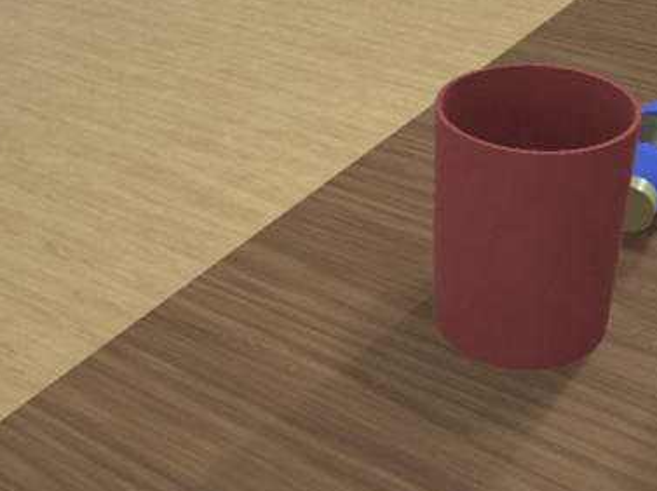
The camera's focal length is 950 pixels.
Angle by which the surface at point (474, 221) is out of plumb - 0°
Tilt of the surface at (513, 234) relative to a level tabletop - 90°
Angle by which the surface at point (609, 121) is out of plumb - 0°
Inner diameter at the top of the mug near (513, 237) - 8.9 cm
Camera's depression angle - 34°
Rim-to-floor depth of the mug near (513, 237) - 11.7 cm
